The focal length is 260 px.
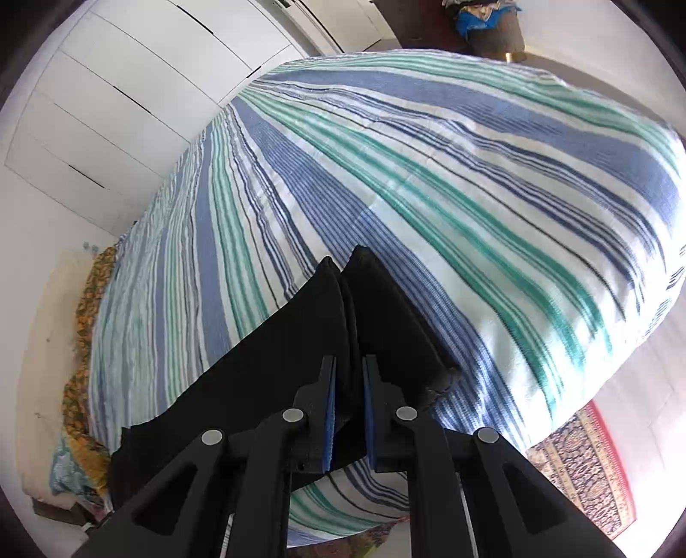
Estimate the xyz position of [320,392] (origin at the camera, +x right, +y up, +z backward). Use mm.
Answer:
(-10, -36, -91)

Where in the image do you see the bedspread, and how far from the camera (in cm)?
(429, 172), 21.2 cm

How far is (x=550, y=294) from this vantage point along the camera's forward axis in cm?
12.0

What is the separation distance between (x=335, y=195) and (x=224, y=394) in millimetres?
230

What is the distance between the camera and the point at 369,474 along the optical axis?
137mm

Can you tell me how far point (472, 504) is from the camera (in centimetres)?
5.0

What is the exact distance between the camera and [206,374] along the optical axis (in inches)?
10.10

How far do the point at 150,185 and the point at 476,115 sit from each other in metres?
2.542

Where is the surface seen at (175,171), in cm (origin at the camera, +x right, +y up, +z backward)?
(-93.4, 67.2, -110.0)

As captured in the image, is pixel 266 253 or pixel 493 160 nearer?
pixel 493 160

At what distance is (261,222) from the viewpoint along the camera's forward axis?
324 millimetres

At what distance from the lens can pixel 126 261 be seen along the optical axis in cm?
102.2

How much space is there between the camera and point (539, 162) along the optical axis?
0.481ft

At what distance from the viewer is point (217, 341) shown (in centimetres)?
28.7

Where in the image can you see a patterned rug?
[588, 468]

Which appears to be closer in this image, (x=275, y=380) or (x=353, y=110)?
(x=275, y=380)

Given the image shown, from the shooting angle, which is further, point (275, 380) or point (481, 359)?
point (275, 380)

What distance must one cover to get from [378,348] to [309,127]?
0.378 m

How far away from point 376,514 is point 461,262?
184mm
